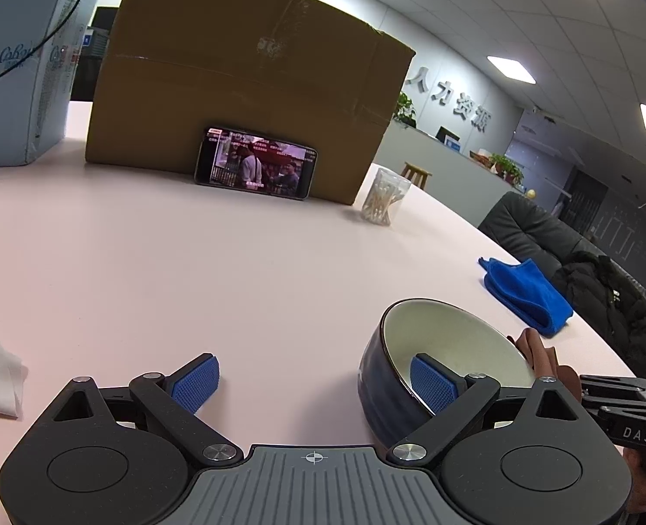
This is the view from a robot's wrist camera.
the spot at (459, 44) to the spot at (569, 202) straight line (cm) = 383.8
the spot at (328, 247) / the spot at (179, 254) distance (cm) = 16.9
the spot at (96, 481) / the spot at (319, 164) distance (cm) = 48.2
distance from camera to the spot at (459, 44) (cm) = 371.8
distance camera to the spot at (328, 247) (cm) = 36.1
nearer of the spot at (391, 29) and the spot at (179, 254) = spot at (179, 254)
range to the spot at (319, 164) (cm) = 48.1
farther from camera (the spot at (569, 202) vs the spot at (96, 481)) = spot at (569, 202)
